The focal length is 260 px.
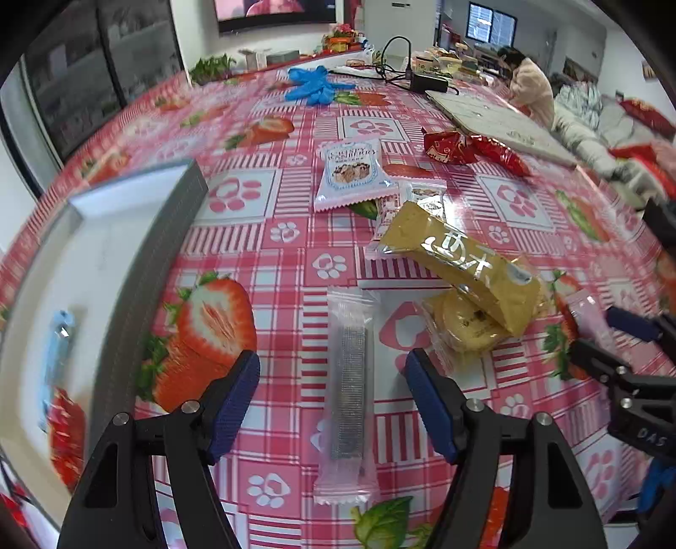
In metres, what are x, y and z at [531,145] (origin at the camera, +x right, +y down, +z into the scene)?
(0.283, -0.202, 0.244)

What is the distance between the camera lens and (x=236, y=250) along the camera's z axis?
0.522 ft

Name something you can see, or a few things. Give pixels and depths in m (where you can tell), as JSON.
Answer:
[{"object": "light blue snack packet", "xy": [351, 173], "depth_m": 0.165}, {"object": "grey-rimmed white box", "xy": [106, 262]}, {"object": "gold bar packet", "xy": [461, 262], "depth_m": 0.116}, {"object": "round biscuit packet", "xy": [464, 324], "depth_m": 0.115}]

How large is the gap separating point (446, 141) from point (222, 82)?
1.854 ft

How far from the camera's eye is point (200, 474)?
46mm

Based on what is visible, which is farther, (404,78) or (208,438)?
(404,78)

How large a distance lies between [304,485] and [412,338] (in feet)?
0.294

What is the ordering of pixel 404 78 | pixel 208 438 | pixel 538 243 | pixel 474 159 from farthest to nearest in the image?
1. pixel 404 78
2. pixel 474 159
3. pixel 538 243
4. pixel 208 438

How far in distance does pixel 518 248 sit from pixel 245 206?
0.210m

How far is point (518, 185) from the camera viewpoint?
0.201 meters

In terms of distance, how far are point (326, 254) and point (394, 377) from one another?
0.081 metres

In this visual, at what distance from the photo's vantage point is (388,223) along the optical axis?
0.478 ft

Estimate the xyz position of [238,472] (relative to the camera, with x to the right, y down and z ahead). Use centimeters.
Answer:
(-4.3, 8.5, 9.3)

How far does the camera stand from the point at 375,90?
34.4 centimetres

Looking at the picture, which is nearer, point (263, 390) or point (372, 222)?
point (263, 390)

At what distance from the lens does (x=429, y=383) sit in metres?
0.086

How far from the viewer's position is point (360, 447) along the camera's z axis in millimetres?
100

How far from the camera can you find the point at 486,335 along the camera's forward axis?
0.112 meters
